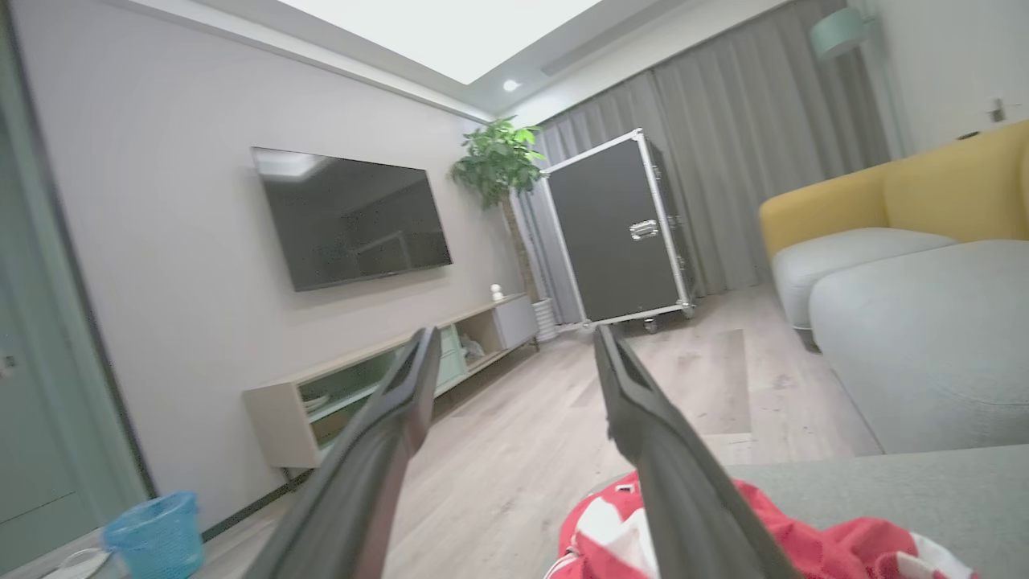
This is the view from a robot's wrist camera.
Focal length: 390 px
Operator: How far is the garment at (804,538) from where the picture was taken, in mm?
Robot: 228 mm
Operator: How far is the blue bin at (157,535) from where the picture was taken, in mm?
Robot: 1203 mm
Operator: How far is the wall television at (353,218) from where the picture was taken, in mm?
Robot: 2253 mm
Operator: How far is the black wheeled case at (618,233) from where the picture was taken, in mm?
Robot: 2632 mm
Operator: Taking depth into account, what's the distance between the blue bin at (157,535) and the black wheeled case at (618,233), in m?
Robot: 2.641 m
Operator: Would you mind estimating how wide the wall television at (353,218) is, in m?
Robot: 0.731 m
